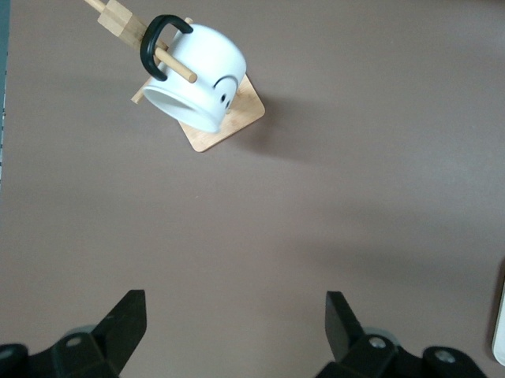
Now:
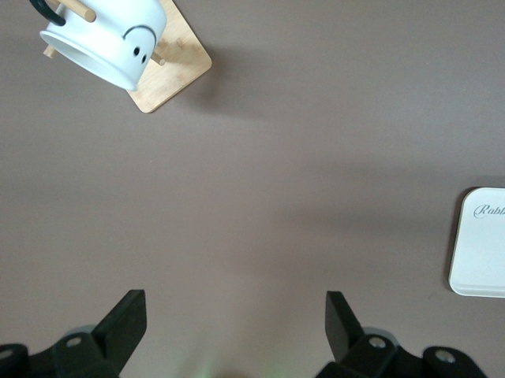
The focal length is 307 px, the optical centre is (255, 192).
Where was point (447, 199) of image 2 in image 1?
[490, 261]
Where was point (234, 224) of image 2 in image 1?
[270, 265]
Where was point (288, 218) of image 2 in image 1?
[324, 264]
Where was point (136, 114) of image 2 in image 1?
[189, 152]
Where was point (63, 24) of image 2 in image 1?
[165, 79]
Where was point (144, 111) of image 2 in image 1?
[196, 150]
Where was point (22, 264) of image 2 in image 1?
[62, 283]
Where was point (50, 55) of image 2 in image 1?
[136, 101]
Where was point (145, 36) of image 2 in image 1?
[226, 94]
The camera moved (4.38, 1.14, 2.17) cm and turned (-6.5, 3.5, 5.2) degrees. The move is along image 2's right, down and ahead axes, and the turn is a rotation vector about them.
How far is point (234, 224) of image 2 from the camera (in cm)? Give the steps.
Match in image 1: (270, 265)
Lens distortion: small
Corrected for the turn = (270, 265) rotated by (6.5, -3.5, -5.2) degrees = (256, 228)
Disparity in x = 256 − 234 = 22 px
Pixels from centre = 256 − 255 = 1 px
Depth = (focal length × move right − pixels from centre × move ahead) / disparity = (307 × 4.38 − 1 × 2.17) / 22 = (1344.66 − 2.17) / 22 = 1342.49 / 22 = 61.0 cm
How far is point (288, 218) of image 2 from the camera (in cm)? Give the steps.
Match in image 1: (324, 264)
Lens distortion: small
Corrected for the turn = (324, 264) rotated by (6.5, -3.5, -5.2) degrees = (308, 222)
Disparity in x = 308 − 288 = 20 px
Pixels from centre = 308 − 255 = 53 px
Depth = (focal length × move right − pixels from centre × move ahead) / disparity = (307 × 4.38 − 53 × 2.17) / 20 = (1344.66 − 115.01) / 20 = 1229.65 / 20 = 61.5 cm
